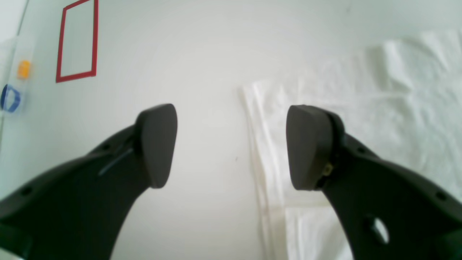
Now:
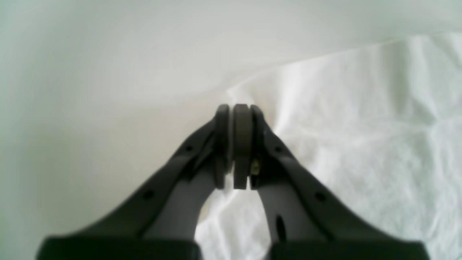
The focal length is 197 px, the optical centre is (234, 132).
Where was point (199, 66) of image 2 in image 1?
[264, 71]
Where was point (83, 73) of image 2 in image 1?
[207, 78]
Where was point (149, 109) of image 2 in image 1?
[238, 93]
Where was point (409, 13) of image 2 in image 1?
[394, 30]
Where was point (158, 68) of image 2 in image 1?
[243, 73]
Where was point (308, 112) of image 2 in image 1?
[326, 91]
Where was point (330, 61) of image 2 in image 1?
[340, 63]
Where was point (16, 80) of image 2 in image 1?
[177, 83]
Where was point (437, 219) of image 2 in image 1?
[422, 156]
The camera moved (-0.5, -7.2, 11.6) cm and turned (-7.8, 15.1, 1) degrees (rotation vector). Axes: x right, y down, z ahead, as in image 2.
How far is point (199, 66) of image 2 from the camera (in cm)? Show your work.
Same point in image 1: (264, 71)
Lens distortion: small
Corrected for the turn = (264, 71) rotated by (7.8, -15.1, -1) degrees = (211, 40)
Shift in y = 40 - 66 = -26 px
Pixels from centre = 40 - 132 = -92 px
Depth = (focal length * move down - pixels from centre * move ahead) / shift = (197 * (-7.2) - (-92) * 11.6) / (-26) = (-1418.4 - (-1067.2)) / (-26) = -351.2 / (-26) = 13.5 cm
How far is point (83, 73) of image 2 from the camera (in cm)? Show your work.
Same point in image 1: (207, 78)
Lens distortion: small
Corrected for the turn = (207, 78) rotated by (7.8, -15.1, -1) degrees = (146, 43)
Shift in x = 146 - 83 = 63 px
Pixels from centre = 146 - 234 = -88 px
Depth = (focal length * move right - pixels from centre * move ahead) / shift = (197 * (-0.5) - (-88) * 11.6) / 63 = (-98.5 - (-1020.8)) / 63 = 922.3 / 63 = 14.6 cm
